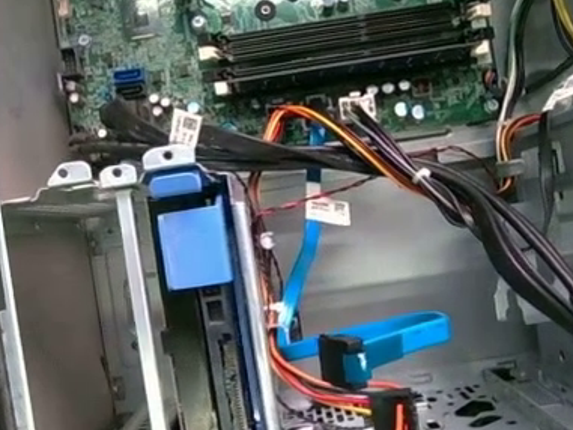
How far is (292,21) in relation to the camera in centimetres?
34.2

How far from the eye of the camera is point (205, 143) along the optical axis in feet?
0.898

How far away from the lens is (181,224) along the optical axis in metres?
0.200

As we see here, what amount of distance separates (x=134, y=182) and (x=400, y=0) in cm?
21.5

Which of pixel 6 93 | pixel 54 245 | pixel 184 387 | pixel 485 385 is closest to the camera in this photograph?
pixel 184 387

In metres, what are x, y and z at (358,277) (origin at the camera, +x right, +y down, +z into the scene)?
(0.043, 0.038, 0.359)

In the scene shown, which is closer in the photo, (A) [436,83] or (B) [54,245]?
(B) [54,245]

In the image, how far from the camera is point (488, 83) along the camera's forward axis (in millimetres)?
332

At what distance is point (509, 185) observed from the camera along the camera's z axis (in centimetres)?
31.2

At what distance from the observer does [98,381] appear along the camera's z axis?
0.322 metres

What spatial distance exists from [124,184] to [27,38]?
0.147 meters

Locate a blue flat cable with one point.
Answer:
[388, 336]

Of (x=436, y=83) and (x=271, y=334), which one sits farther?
(x=436, y=83)

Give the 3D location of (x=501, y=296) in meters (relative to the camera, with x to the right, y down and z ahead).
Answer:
(0.107, 0.041, 0.298)

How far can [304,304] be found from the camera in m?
0.358

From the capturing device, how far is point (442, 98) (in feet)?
1.128

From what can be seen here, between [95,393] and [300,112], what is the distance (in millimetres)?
183

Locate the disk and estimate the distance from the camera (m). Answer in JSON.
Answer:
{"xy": [196, 248], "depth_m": 0.200}

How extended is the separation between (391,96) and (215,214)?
0.175 metres
